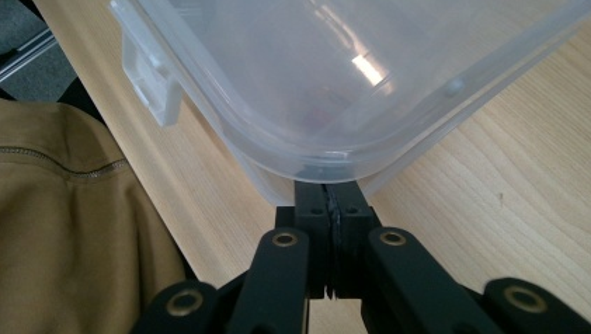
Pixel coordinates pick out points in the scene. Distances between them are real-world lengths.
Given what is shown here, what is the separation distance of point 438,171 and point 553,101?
103 millimetres

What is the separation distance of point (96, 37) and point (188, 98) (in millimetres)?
138

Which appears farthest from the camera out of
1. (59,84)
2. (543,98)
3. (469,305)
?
(59,84)

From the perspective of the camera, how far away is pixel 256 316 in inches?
1.92

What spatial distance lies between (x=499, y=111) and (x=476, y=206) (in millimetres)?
78

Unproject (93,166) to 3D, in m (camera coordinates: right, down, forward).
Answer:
(-0.208, -0.001, 0.312)

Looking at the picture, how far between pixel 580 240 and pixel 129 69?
34.3 centimetres

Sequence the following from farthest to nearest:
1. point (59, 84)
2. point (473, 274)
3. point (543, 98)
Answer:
point (59, 84)
point (543, 98)
point (473, 274)

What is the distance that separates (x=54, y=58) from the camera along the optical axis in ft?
3.639

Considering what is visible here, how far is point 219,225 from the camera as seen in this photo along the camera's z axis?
24.8 centimetres

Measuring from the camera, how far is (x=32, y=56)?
1.131 metres

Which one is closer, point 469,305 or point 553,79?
point 469,305

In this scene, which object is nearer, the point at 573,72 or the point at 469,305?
the point at 469,305

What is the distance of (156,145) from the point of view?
0.274 meters

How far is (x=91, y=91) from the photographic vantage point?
11.83 inches

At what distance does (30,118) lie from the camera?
0.277m

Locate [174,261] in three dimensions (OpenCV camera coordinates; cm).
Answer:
(-11.5, 9.0, 29.0)

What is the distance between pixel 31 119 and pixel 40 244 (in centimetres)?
12.3

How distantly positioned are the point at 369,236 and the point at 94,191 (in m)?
0.311

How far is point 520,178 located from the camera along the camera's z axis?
0.724 ft

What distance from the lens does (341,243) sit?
0.080 metres

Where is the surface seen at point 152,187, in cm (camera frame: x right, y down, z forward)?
(-12.4, 1.8, 26.5)

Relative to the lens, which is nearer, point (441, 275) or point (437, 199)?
point (441, 275)
